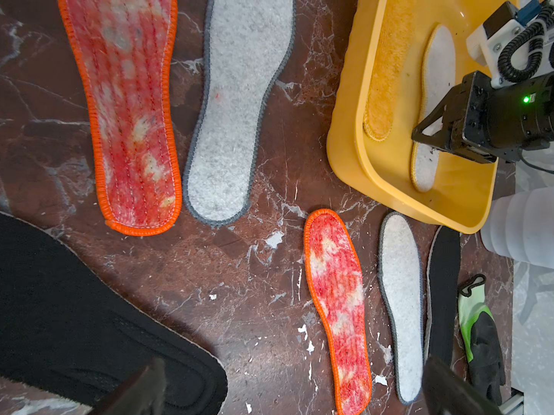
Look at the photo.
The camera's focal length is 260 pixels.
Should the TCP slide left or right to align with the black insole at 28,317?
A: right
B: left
B: left
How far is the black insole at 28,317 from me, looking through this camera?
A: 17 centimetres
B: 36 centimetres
A: 17 centimetres
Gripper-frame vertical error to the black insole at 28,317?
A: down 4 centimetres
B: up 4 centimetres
A: down 4 centimetres
